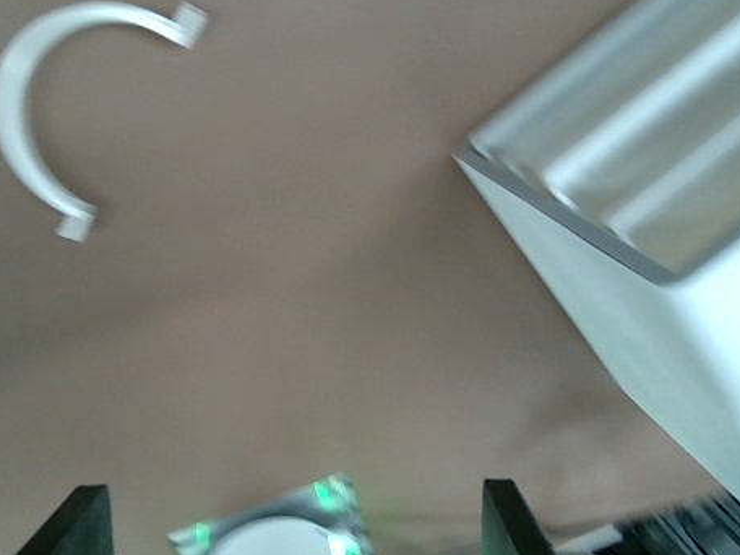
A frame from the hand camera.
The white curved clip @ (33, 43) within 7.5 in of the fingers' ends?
no

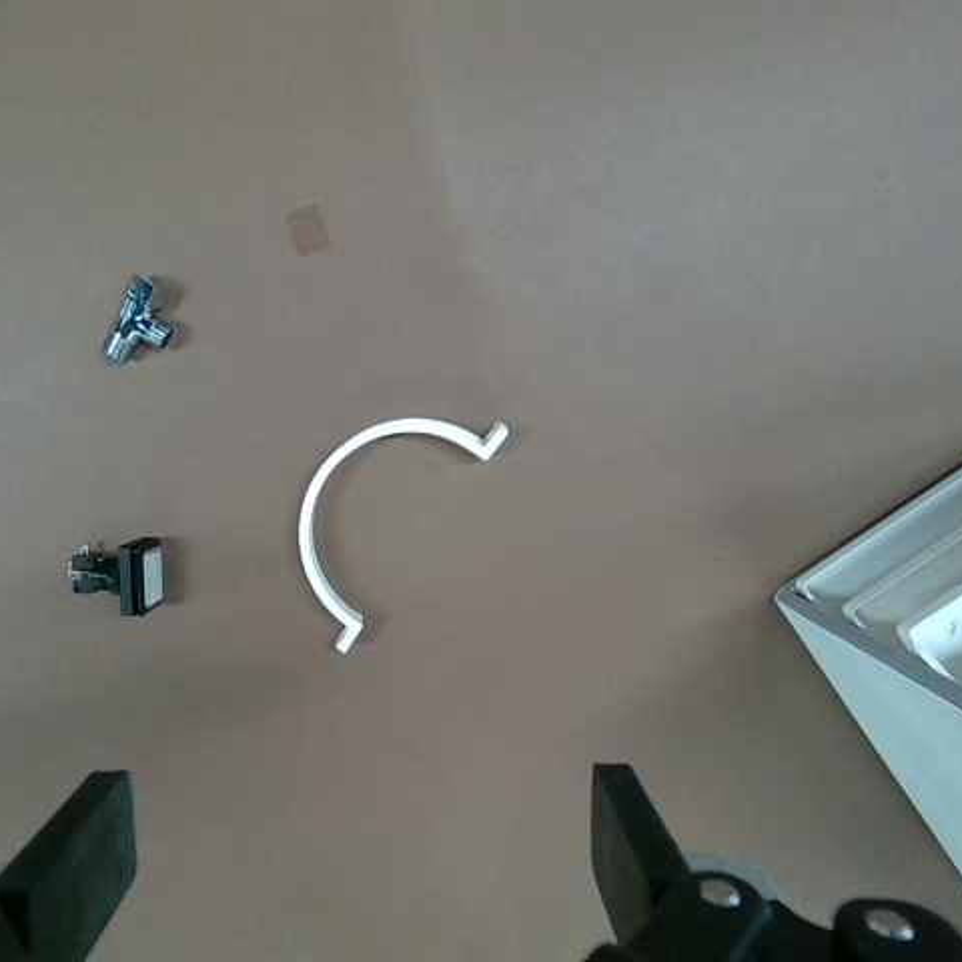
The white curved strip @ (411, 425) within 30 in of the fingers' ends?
yes

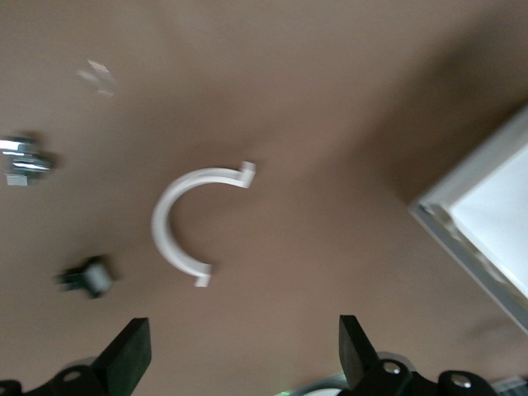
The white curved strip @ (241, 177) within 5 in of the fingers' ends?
no

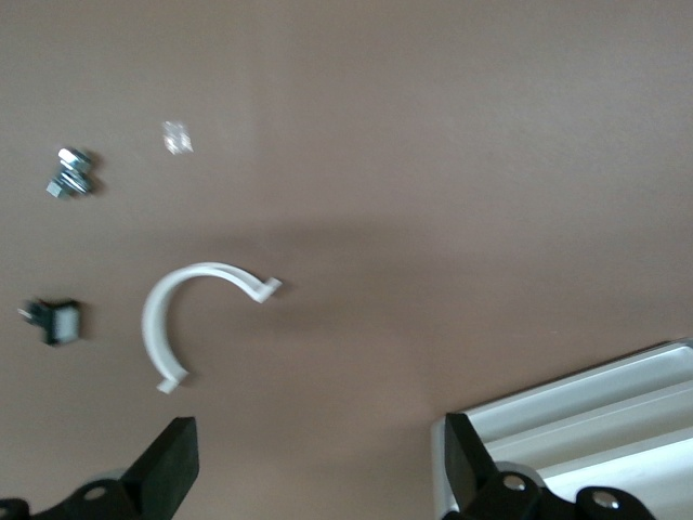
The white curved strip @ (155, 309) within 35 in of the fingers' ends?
yes

